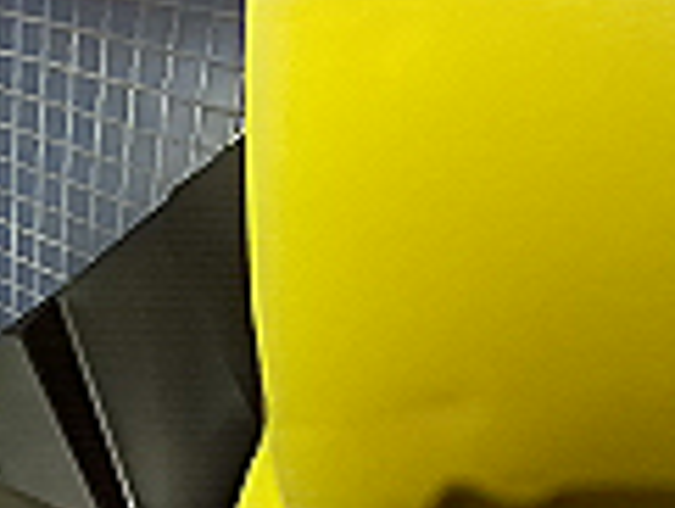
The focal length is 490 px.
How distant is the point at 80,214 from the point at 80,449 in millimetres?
395

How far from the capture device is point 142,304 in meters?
0.379

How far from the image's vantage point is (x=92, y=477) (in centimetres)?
40.3

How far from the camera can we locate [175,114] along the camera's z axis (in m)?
0.596

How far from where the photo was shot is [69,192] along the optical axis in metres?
0.686

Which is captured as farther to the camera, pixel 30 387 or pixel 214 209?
pixel 30 387

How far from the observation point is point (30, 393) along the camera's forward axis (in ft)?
1.334

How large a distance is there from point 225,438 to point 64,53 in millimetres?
570

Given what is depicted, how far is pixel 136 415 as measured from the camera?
0.385m

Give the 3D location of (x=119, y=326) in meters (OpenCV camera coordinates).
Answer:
(-0.182, 0.061, 0.394)

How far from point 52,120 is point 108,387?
44.8cm

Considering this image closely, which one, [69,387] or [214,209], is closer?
[214,209]

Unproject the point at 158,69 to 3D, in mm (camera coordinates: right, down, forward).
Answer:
(-220, -227, 589)

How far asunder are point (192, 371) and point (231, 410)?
0.042 m

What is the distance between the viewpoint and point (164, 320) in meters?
0.365

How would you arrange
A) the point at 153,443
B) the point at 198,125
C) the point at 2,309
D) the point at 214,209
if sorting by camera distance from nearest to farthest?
the point at 214,209 → the point at 153,443 → the point at 198,125 → the point at 2,309

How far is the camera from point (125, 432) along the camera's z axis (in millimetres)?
399
